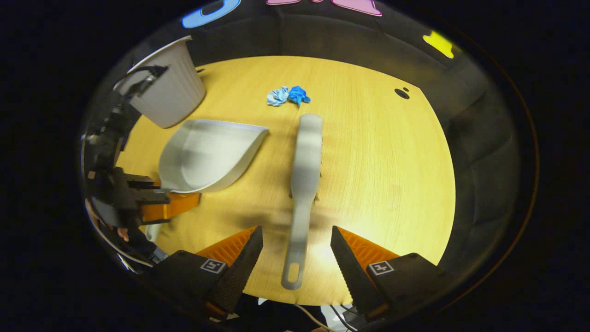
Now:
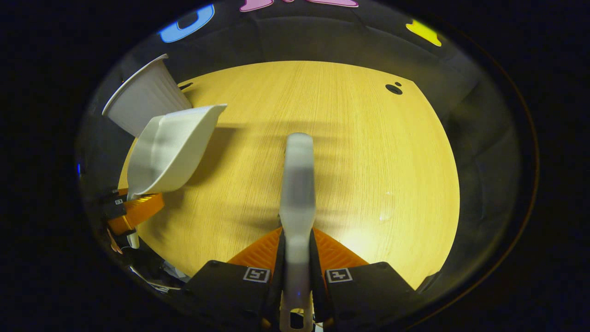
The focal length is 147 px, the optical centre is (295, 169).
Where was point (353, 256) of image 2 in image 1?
on the gripper
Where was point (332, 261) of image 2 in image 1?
on the gripper
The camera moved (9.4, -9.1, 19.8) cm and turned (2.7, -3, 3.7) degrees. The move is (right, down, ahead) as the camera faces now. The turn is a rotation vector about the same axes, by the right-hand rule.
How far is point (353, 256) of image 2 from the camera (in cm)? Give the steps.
In image 1: it moves with the camera, so can't triangulate
Depth by eye ≈ 8.6 cm
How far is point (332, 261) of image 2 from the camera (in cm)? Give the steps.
In image 1: it moves with the camera, so can't triangulate
Depth by eye ≈ 8.2 cm
